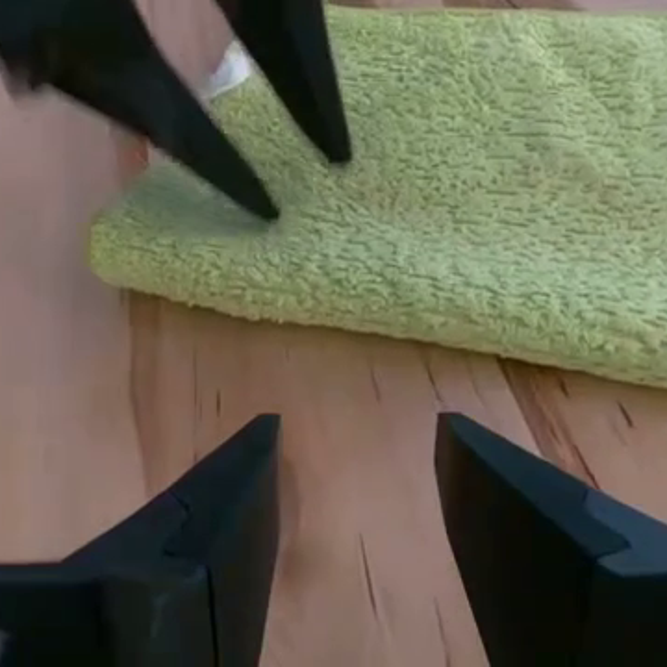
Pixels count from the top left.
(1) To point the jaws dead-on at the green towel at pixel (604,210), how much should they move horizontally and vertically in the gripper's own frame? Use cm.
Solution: Move 6.6 cm right and 3.3 cm up.
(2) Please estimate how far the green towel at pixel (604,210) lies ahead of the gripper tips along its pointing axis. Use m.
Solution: 0.057 m ahead.
